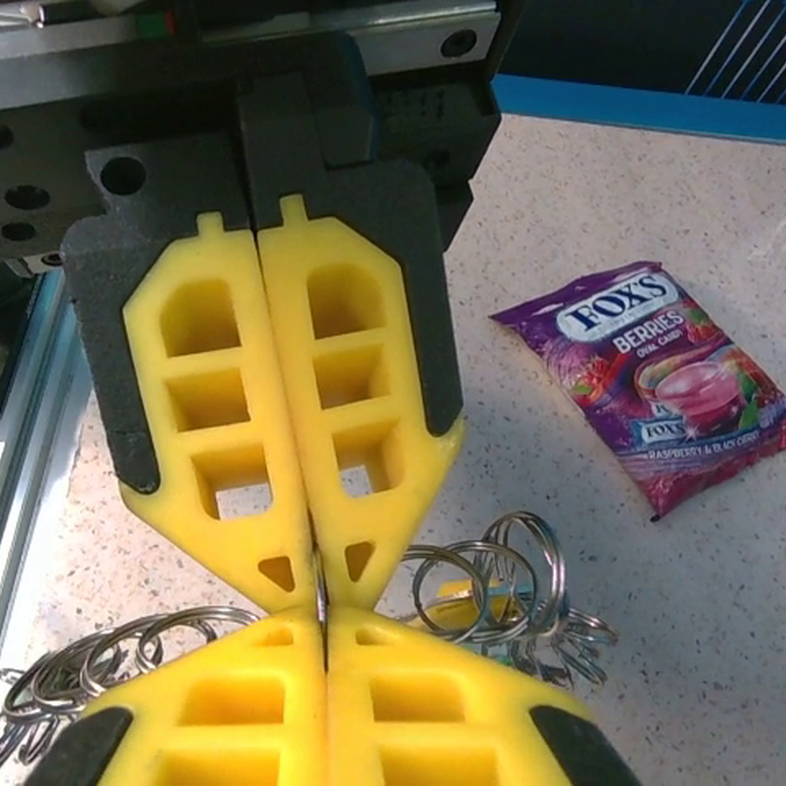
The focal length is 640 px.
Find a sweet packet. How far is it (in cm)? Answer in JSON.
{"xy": [682, 405], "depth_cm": 38.4}
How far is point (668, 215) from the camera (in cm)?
51.3
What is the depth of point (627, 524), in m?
0.372
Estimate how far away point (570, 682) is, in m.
0.319
